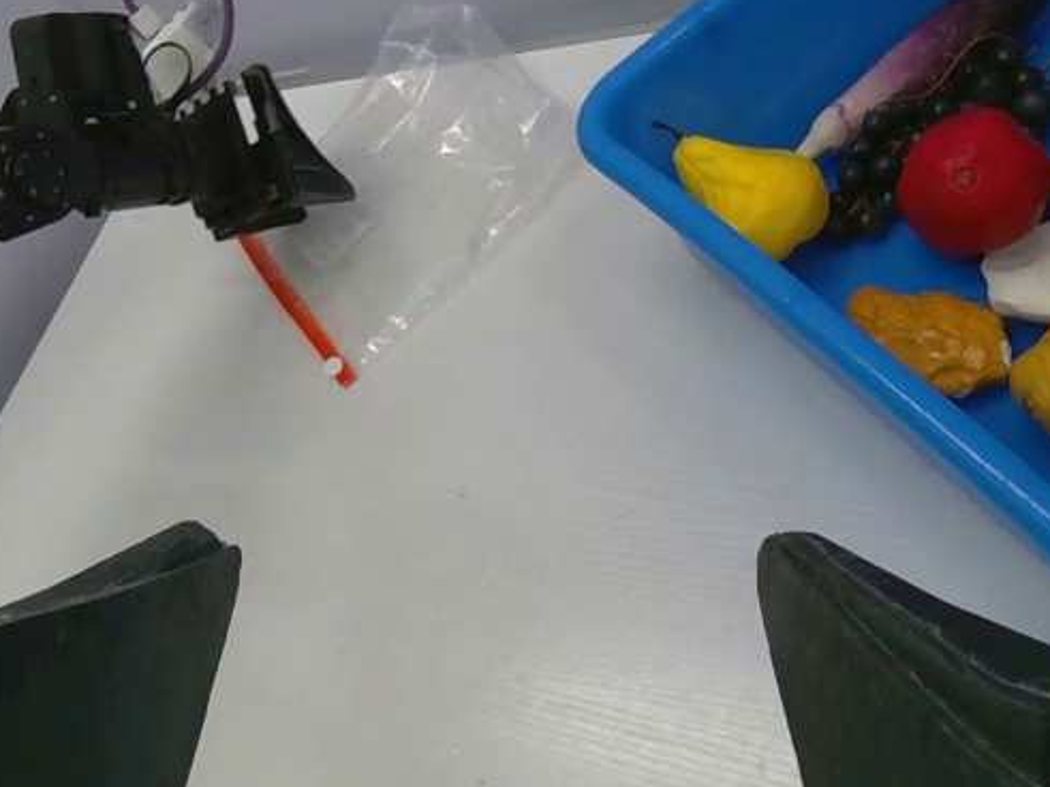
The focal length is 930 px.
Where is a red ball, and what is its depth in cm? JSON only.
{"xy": [978, 176], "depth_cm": 44.4}
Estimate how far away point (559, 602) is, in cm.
51.1
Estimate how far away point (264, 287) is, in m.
0.750
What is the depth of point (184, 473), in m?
0.687
